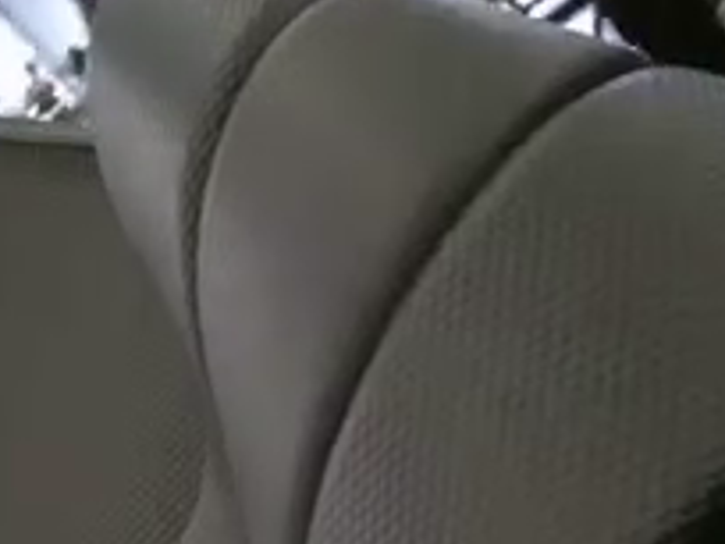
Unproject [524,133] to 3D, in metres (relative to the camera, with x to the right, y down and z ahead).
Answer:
(0.011, -0.010, 0.089)

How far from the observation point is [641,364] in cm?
7.3

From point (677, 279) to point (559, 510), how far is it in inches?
0.63

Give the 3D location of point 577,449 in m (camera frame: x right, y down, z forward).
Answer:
(0.013, 0.011, 0.073)

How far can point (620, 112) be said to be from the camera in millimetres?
86

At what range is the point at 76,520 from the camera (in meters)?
0.129

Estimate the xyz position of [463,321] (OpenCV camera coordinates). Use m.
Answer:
(0.007, 0.004, 0.083)

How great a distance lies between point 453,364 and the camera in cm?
8.2

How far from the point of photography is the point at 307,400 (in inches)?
3.58

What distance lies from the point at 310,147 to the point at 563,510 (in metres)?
0.044

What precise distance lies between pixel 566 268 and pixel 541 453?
0.042 ft

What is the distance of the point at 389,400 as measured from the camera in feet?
0.274

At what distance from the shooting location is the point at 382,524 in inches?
3.12

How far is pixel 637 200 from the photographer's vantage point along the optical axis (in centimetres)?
7.9

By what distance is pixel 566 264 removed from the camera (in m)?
0.080
